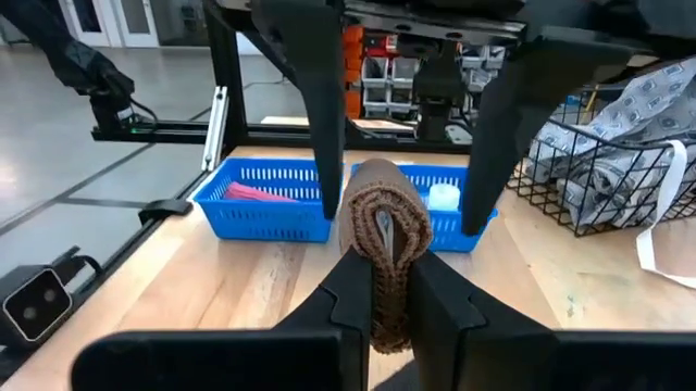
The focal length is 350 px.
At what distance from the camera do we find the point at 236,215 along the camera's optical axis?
1.245 ft

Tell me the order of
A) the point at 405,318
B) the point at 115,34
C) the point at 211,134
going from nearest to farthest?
the point at 405,318, the point at 211,134, the point at 115,34

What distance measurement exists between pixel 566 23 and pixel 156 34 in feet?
18.56

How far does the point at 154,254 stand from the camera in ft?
1.22

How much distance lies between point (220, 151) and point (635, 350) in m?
0.61

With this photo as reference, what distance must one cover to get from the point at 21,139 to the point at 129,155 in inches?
44.84

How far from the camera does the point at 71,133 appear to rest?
3.16m

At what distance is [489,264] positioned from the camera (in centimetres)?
36.5

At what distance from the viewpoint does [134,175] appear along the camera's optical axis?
96.82 inches

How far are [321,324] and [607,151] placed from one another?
46.2 centimetres

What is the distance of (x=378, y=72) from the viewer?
7.420ft

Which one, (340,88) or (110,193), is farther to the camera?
(110,193)

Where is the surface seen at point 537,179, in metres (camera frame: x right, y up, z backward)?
(0.249, 0.024, -0.464)

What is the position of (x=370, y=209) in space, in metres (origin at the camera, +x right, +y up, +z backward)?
(0.005, -0.003, -0.092)

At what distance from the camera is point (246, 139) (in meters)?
0.64

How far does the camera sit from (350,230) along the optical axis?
94 millimetres

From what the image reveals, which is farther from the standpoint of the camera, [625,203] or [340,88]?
[625,203]
